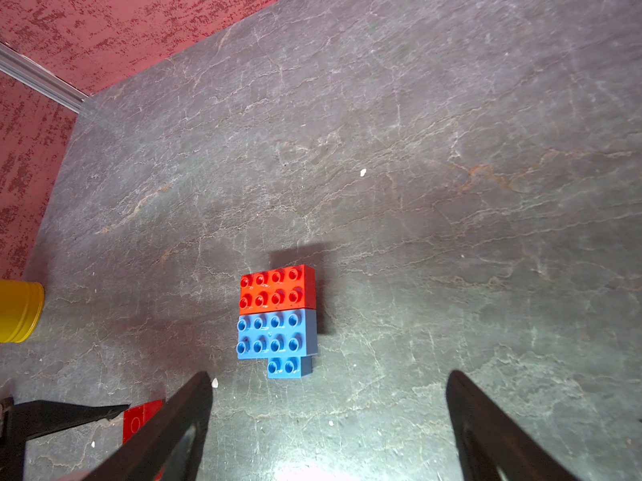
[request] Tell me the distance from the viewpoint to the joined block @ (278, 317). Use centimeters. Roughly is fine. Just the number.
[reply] 21
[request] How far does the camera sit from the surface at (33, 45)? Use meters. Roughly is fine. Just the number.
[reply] 0.52
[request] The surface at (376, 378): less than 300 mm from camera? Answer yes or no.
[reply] yes
